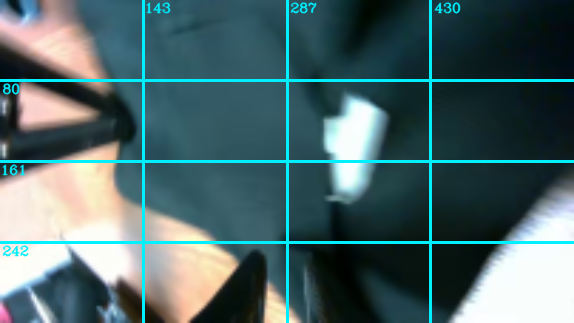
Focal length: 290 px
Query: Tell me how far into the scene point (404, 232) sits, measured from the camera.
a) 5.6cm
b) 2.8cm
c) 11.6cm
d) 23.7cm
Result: c
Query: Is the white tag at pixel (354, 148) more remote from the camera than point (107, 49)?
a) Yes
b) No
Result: b
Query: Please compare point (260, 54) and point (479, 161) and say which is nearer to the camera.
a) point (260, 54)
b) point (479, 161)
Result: b
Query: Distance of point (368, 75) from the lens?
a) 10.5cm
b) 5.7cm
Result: a
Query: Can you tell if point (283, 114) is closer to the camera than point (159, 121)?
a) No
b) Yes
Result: b
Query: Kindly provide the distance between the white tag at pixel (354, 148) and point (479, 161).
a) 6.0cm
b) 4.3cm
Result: b
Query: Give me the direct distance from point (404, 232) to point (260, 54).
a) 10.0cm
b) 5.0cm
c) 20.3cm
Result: a
